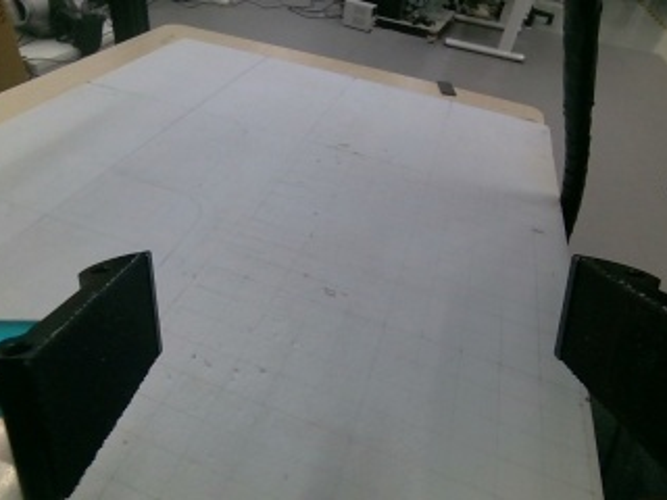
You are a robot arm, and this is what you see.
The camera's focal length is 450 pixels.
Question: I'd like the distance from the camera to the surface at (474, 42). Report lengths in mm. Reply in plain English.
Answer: The surface at (474, 42) sits 3013 millimetres from the camera.

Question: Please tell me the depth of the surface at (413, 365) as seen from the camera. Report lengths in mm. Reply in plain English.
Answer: From the lens, the surface at (413, 365) is about 268 millimetres away.

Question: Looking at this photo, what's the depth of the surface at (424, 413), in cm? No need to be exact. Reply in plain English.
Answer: The camera sees the surface at (424, 413) at a depth of 25 centimetres.

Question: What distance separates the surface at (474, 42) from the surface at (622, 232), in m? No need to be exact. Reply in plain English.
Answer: The estimated distance from the surface at (622, 232) to the surface at (474, 42) is 1.96 metres.

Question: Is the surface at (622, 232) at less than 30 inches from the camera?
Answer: Nope.

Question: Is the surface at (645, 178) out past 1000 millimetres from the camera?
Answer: Yep.

